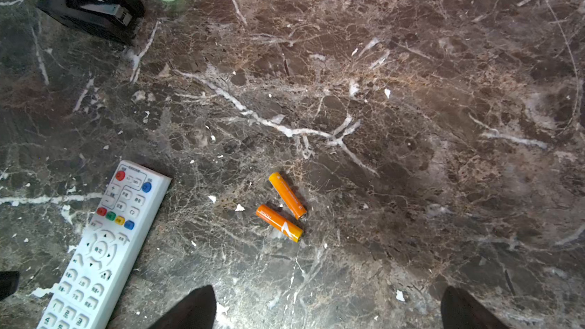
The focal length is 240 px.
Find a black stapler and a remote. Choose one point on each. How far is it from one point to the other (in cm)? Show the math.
Black stapler: at (99, 8), depth ≈ 24.8 cm
Remote: at (73, 322), depth ≈ 19.3 cm
Difference in the image plane ≈ 27.7 cm
Depth difference = 24.8 − 19.3 = 5.5 cm
Straight-line distance = √(difference in the image plane² + depth difference²) = √(27.7² + 5.5²) = 28.2 cm
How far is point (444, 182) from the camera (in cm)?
19.3
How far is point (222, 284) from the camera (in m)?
0.203
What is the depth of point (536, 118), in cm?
19.2
